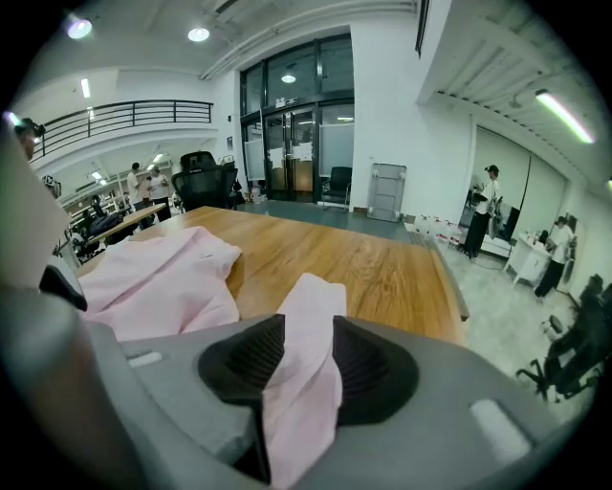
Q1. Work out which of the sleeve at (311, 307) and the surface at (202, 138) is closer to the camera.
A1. sleeve at (311, 307)

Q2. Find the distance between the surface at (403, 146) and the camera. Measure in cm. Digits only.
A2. 210.7

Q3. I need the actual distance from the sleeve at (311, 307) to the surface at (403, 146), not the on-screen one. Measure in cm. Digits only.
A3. 326.9

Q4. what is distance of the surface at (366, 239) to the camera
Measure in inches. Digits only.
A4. 12.9

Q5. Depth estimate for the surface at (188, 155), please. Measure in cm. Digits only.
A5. 90.6

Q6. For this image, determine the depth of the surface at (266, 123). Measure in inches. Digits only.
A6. 131.0

